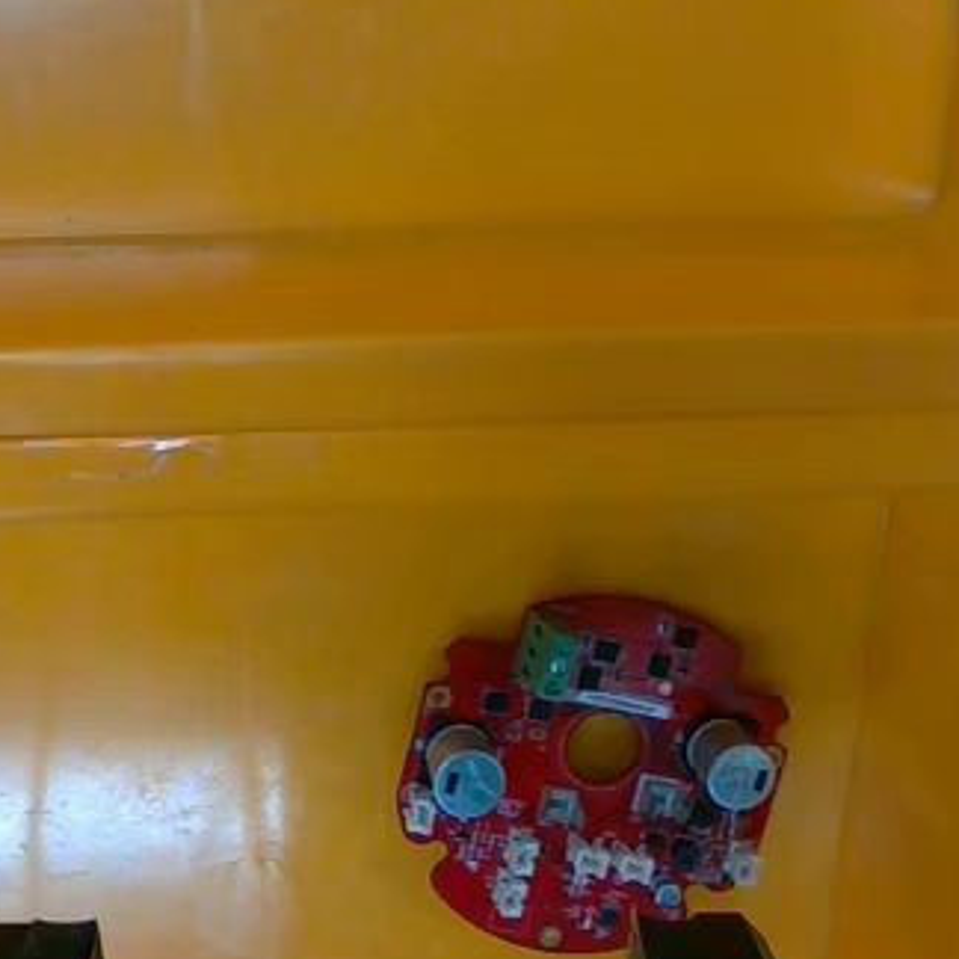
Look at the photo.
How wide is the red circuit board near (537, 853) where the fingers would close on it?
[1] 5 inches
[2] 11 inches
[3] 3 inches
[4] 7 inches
3
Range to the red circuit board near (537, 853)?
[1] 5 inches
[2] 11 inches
2
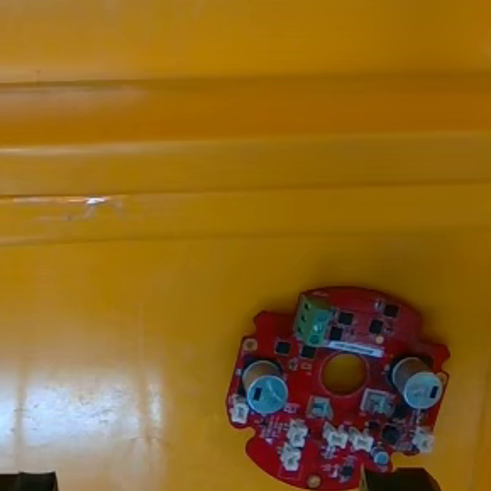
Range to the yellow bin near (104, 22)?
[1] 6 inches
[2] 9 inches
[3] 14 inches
2
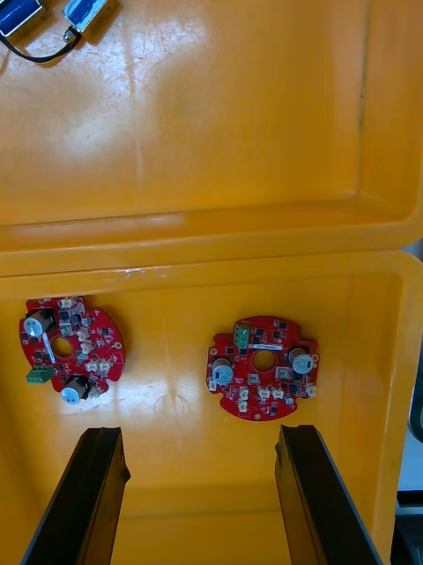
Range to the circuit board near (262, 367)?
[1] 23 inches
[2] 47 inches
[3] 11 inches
3
